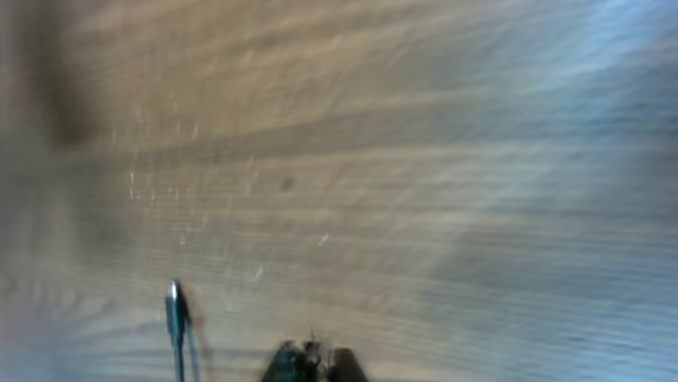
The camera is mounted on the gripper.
Q1. Which is nearer in depth, the surface at column 636, row 325 or the surface at column 81, row 325?
A1. surface at column 636, row 325

Q2. Which is nearer in depth, the surface at column 668, row 371 or the surface at column 349, row 43?
A2. surface at column 668, row 371

Q3. Which is nearer in depth, the surface at column 389, row 15 or the surface at column 95, row 212?
A3. surface at column 389, row 15

Q4. The surface at column 251, row 186 is how far from the camera in millimeters? A rough figure will do.
A4. 197

Q5. Estimate how far the surface at column 95, row 212 lies from the surface at column 389, row 15 in the physical scene. I need it in millimeters. A rough figure will do.
A5. 226

Q6. how far between the surface at column 251, row 186 and the surface at column 636, row 325
I need it in millimeters. A rough figure will do.
A6. 142

